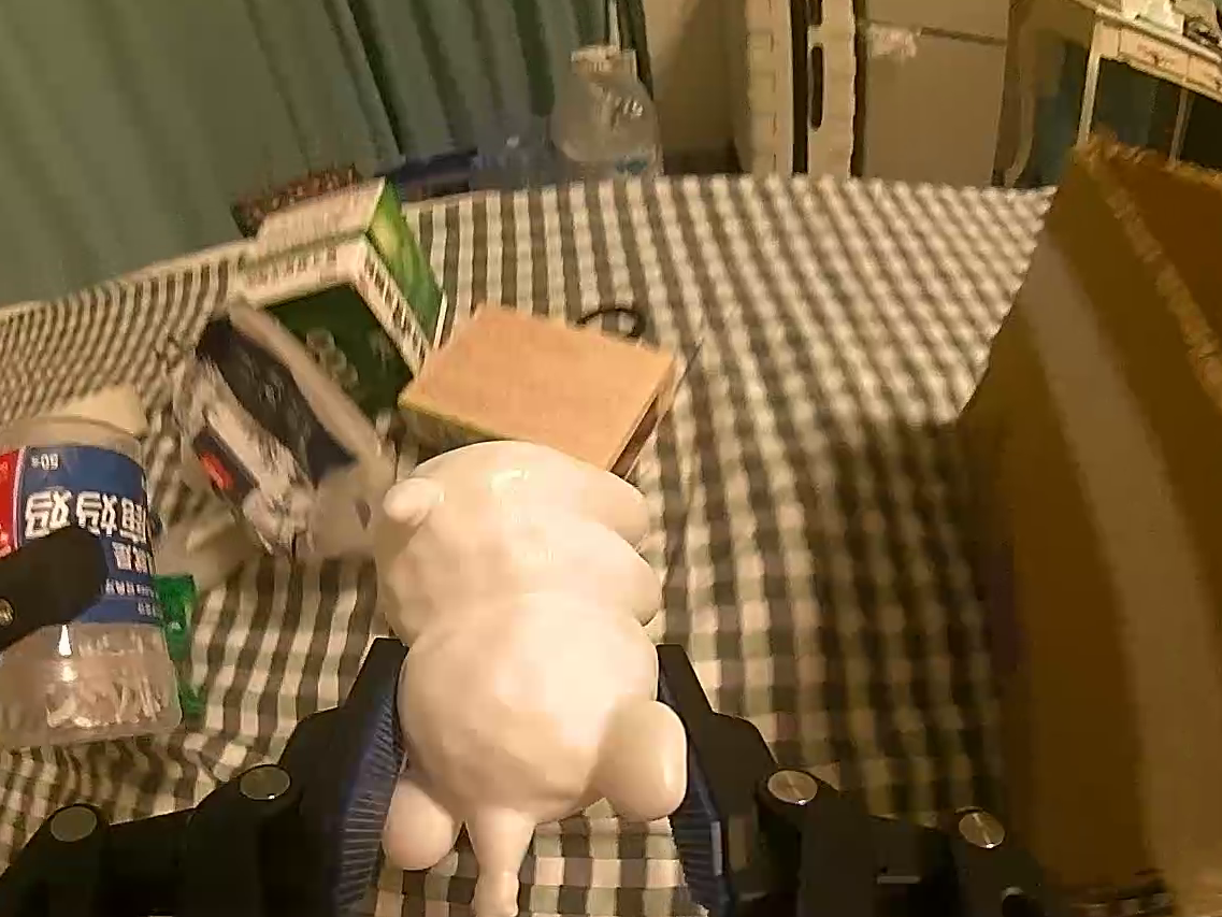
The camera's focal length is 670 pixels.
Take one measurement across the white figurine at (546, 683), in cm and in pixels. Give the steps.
Real size ≈ 4.1 cm
Edges: (398, 689), (659, 680)
Size in the image = sqrt((659 - 398)^2 + (689 - 680)^2) = 261 px
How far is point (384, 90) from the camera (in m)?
1.744
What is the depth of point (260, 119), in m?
1.397
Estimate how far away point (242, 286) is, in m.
0.284
